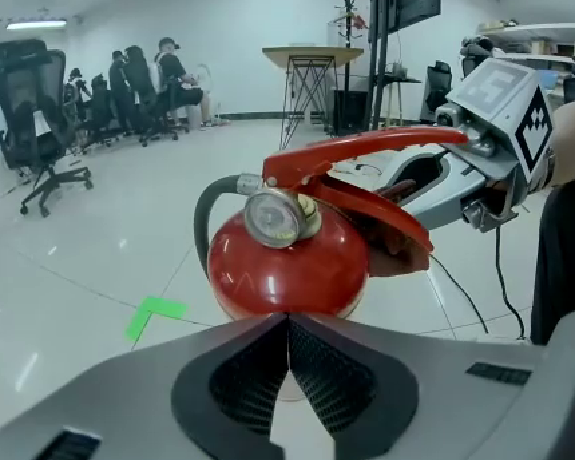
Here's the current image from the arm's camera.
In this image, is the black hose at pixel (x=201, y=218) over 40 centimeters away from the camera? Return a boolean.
False
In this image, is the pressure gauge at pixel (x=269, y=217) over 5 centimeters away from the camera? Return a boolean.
True
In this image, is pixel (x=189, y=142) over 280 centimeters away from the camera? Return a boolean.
False
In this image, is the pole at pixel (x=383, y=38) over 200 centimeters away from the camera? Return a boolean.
False
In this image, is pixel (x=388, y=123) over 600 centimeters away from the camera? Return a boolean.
False
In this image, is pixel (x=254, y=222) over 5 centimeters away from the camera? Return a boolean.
True
